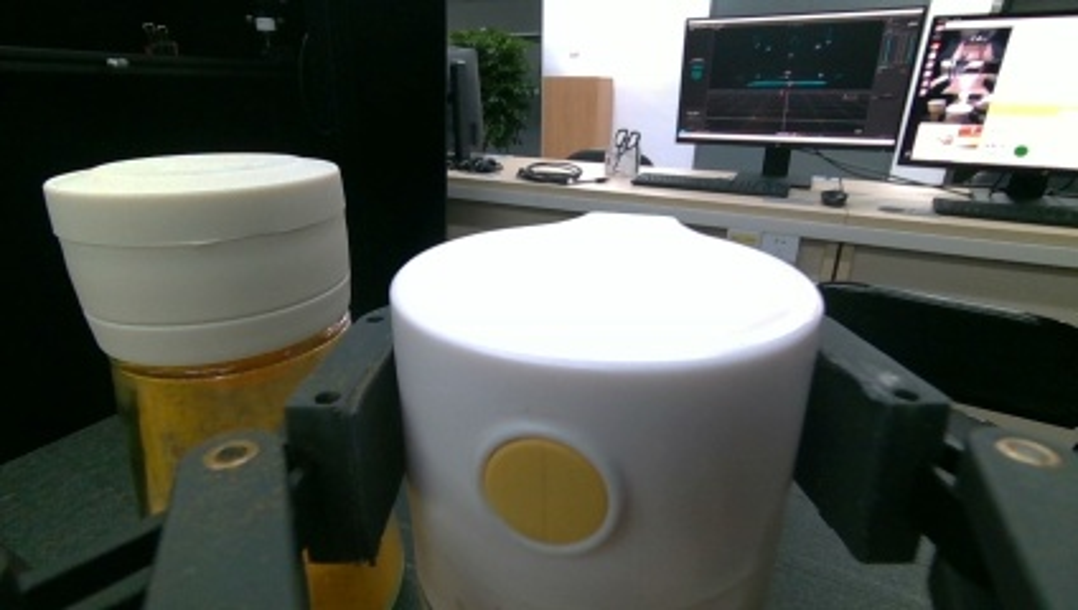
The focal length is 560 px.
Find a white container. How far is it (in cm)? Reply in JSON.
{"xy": [603, 334], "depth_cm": 6.3}
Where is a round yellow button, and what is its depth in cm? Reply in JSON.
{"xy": [545, 489], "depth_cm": 6.3}
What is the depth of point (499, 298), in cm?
7.3
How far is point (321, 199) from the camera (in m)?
0.14
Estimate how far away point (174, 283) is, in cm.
12.8
